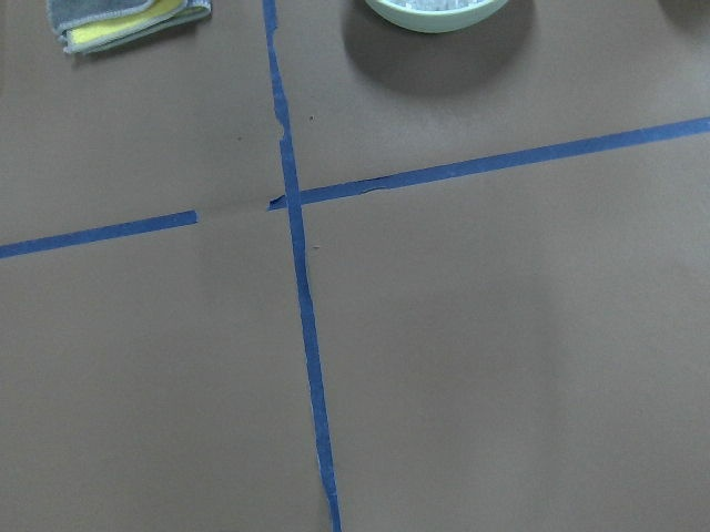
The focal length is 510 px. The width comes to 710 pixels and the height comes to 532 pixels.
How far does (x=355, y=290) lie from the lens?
35.2cm

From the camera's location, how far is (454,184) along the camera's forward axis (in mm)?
353

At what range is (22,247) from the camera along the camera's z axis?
0.386m

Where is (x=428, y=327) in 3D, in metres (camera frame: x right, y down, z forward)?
(0.048, 0.042, 0.343)

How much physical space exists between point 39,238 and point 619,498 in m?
0.439

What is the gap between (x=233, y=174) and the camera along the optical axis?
373mm

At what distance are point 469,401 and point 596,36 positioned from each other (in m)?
0.265

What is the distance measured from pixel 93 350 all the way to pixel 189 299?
0.080 metres

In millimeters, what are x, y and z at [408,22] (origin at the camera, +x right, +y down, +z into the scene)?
(34, -158, 334)

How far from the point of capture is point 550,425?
32.6cm

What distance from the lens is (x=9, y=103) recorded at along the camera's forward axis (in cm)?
40.3

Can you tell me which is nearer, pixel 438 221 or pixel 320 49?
pixel 438 221

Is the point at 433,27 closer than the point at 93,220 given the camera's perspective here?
Yes

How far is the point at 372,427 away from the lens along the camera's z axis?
34.0cm

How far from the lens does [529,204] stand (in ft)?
1.132

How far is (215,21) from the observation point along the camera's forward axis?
39.0 centimetres

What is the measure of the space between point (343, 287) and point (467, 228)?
9.4cm

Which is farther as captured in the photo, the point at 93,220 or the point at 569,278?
the point at 93,220

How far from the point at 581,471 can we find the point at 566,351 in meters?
0.074

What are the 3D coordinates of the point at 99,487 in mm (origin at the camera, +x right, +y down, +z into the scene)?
(-179, 156, 357)

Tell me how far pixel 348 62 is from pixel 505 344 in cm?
22.7
